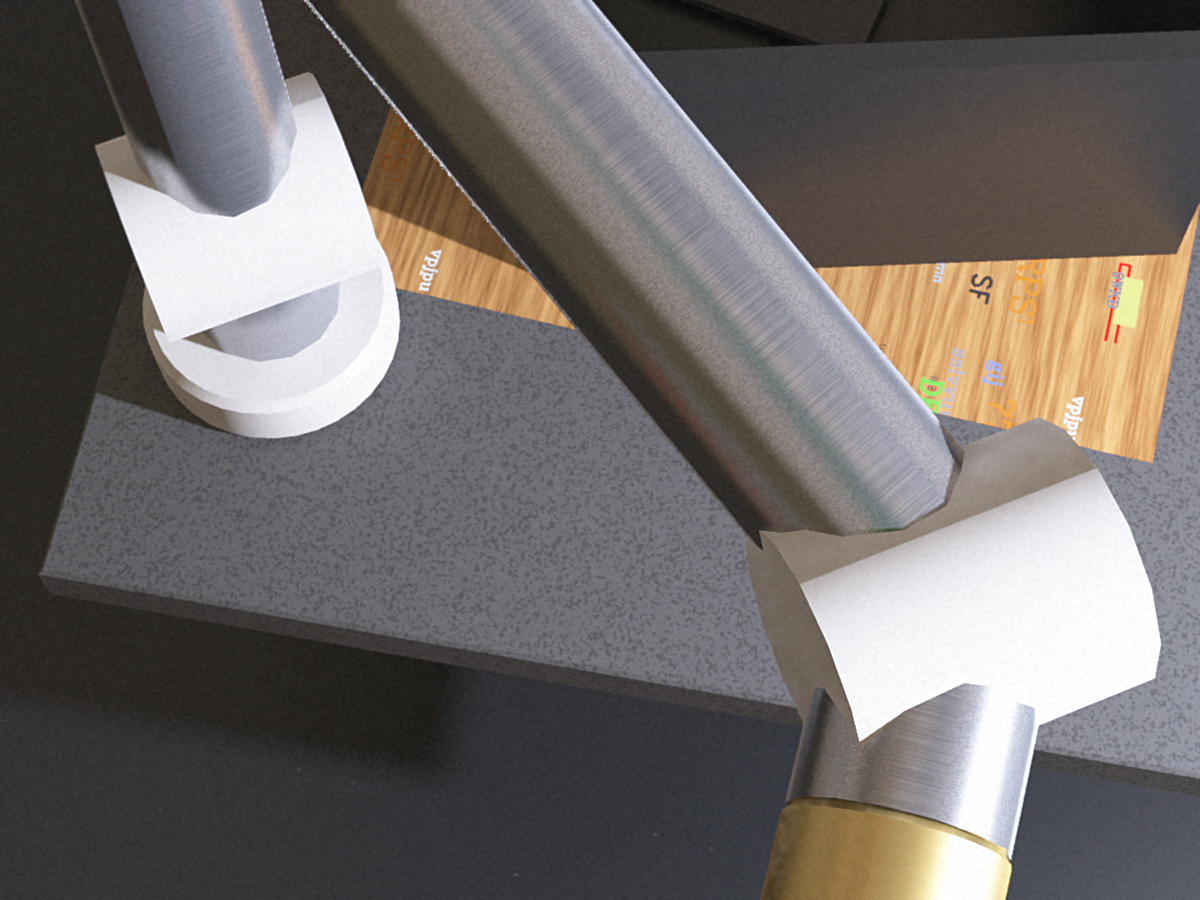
Range to the spot at <227, 393>? (Unit: centimeters) Leave out the unit. 104.2
Tell me how far into the scene the spot at <190, 408> sits, measured from the camera. (Unit: centimeters) Leave out the unit. 106.9
Can you tell how far the spot at <904, 625> is from the camera? (Unit: centimeters) Leave out the unit. 66.1
How much larger is the depth of the spot at <701, 495> than that of the spot at <776, 419>? (Unit: centimeters) Leave out the unit. 38.3
I want to know how far the spot at <285, 393> is from the camera. (Unit: centimeters) Leave out the unit. 104.2
The spot at <924, 218>: less than 70 centimetres from camera? Write 1 for yes and 0 for no. 0
Checking: how far is the spot at <285, 393> from the spot at <227, 393>? (Unit: centimeters) Leave out the unit. 2.6
